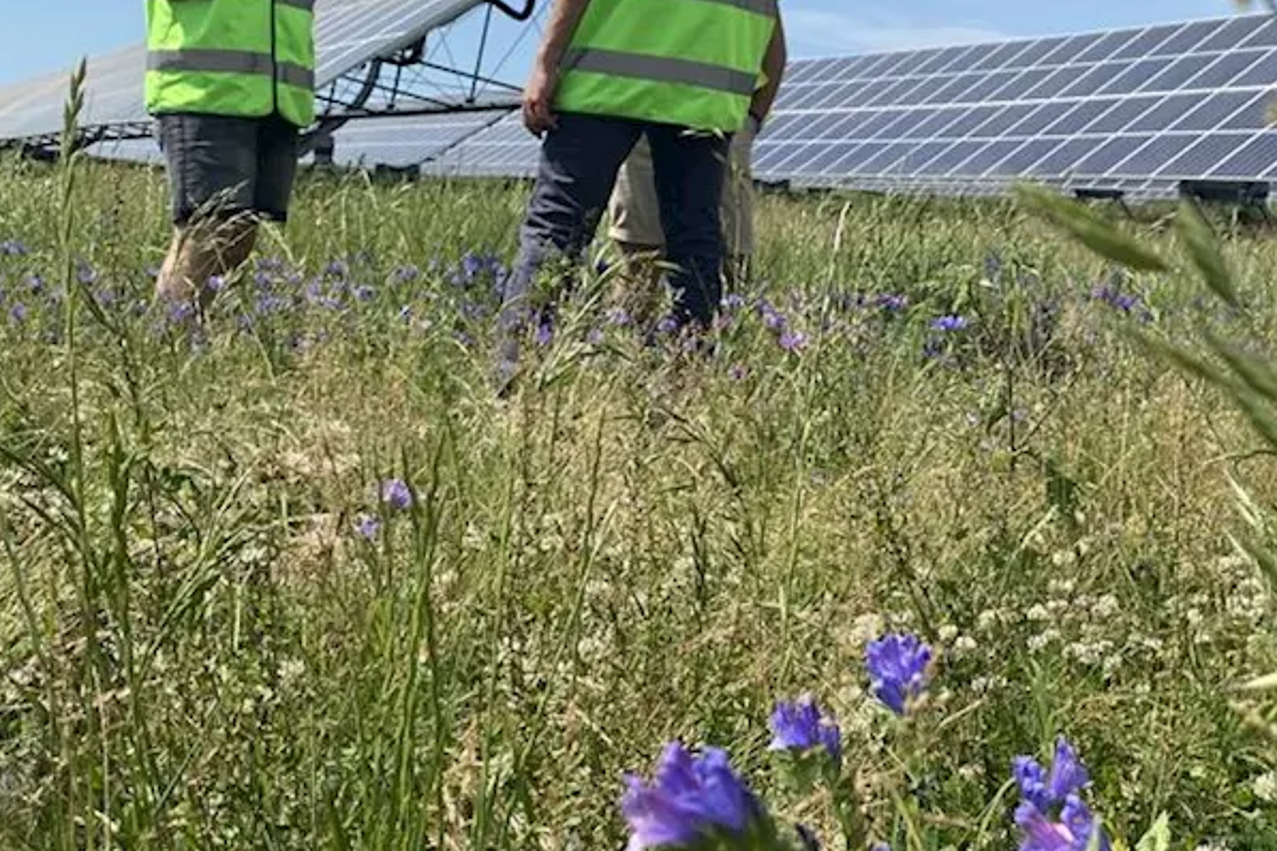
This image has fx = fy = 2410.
[INFO] the dark trousers depth (m): 4.85
[INFO] the spot at x=730, y=841 depth from viewpoint (m): 1.74
[INFO] lens-to-spot at x=681, y=150 distance (m): 4.94
